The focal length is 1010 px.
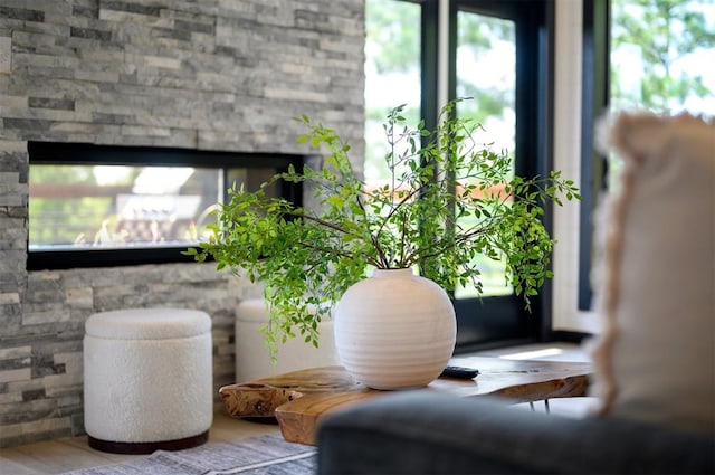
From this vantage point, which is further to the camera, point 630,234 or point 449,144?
point 449,144

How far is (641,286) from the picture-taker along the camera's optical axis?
1.05 meters

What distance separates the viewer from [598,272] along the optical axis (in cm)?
111

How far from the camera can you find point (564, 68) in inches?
221

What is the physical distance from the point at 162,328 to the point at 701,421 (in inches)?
100

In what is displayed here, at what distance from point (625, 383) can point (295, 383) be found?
4.24 ft

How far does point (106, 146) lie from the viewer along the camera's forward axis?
3.79 m

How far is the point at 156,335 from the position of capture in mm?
3359

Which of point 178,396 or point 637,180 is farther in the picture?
point 178,396

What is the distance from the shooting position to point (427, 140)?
5.00 m

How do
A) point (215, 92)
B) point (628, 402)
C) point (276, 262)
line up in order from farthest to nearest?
point (215, 92), point (276, 262), point (628, 402)

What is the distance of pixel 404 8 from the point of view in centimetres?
509

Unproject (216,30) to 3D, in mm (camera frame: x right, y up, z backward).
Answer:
(-564, 825, -4027)

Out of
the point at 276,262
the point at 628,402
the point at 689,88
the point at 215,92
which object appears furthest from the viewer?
the point at 689,88

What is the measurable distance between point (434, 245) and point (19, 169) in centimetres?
181

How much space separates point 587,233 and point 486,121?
828mm

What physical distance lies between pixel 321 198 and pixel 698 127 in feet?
10.9

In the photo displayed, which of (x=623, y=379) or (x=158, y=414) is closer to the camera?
(x=623, y=379)

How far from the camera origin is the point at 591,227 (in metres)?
5.54

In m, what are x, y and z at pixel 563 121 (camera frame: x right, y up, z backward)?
(1.15, 0.65, -5.64)

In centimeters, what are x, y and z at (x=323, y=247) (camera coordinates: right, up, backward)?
(-8, -2, -225)

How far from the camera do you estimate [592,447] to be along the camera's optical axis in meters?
0.97

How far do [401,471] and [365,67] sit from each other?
13.1 ft
